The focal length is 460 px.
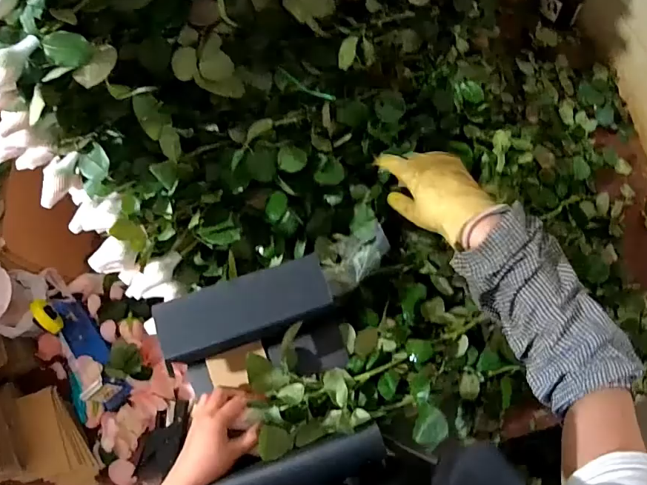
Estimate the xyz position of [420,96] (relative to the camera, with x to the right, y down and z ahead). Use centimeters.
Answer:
(15.1, -22.3, 66.4)

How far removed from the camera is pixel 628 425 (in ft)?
1.004

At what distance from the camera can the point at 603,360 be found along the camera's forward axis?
14.64 inches

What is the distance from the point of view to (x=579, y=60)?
93.3 cm

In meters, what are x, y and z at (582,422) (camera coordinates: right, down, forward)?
(0.230, 0.151, 0.328)

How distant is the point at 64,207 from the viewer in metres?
0.650

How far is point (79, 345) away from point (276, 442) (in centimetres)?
38.9

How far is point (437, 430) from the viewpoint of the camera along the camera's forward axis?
469 millimetres

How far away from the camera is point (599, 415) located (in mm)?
323

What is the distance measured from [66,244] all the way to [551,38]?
1.145 meters

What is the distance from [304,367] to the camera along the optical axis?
0.589 m

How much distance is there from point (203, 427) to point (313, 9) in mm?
524

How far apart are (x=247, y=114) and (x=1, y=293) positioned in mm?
450

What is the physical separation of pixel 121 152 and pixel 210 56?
0.509 ft

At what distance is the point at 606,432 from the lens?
30.3cm

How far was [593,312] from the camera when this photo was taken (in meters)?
0.394

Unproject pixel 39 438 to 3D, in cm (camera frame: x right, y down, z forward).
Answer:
(-45.2, 31.6, 58.0)
